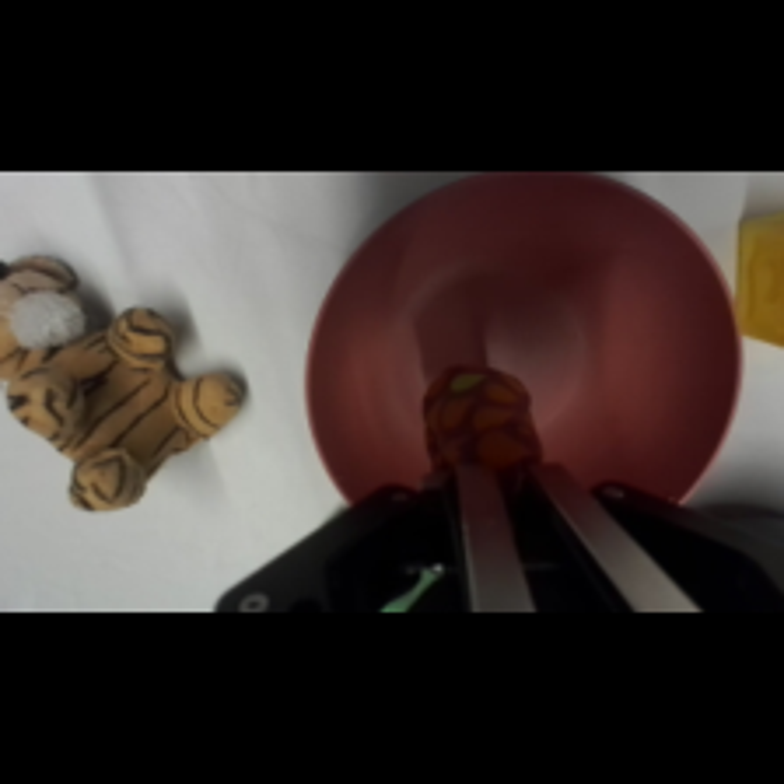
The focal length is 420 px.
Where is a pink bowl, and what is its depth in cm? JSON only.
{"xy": [617, 320], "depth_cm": 20.2}
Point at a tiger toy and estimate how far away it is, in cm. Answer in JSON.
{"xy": [117, 400], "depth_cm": 21.4}
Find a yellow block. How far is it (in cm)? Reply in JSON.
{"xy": [761, 274], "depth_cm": 19.6}
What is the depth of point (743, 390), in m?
0.225
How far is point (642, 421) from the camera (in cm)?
20.6
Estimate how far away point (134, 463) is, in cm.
19.3
